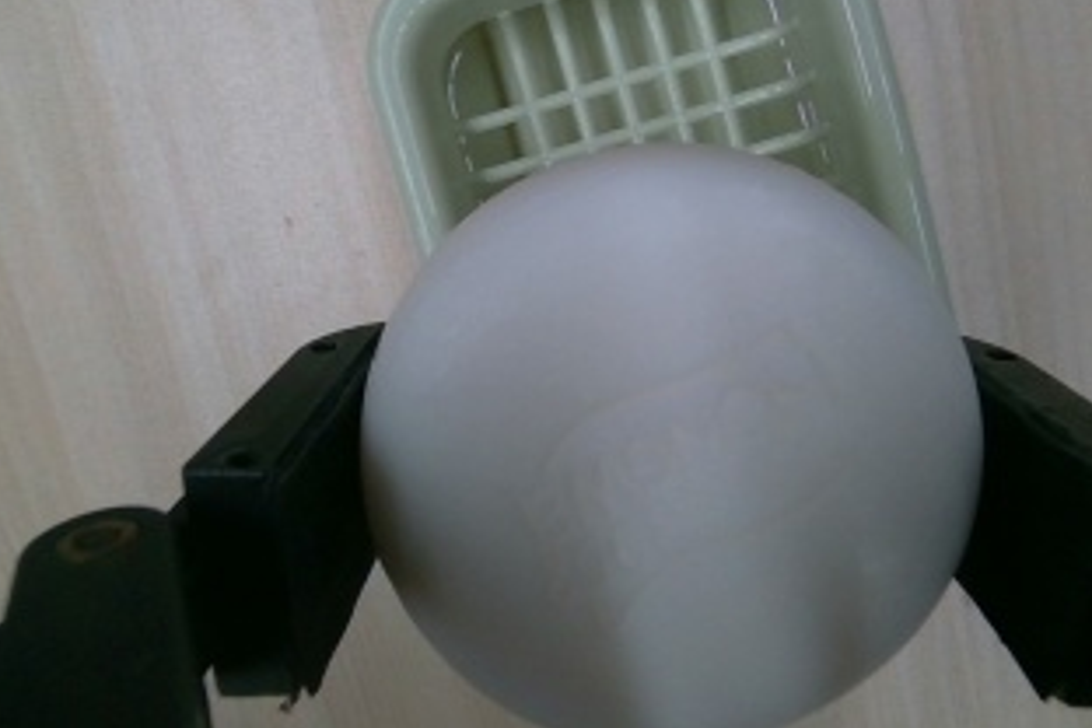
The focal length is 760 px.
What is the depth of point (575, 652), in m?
0.07
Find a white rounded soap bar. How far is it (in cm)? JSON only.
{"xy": [673, 421], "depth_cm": 6.5}
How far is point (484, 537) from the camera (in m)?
0.07
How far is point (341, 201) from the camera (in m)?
0.17
